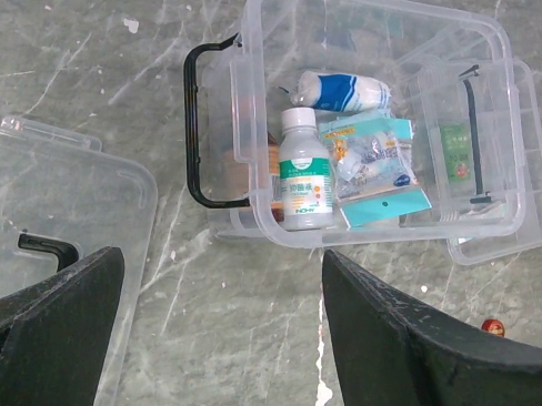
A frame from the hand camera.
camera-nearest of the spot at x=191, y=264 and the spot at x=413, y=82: the spot at x=191, y=264
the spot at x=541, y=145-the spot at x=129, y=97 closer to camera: the spot at x=129, y=97
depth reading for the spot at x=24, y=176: 11.9 in
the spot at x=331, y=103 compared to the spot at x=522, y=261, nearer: the spot at x=331, y=103
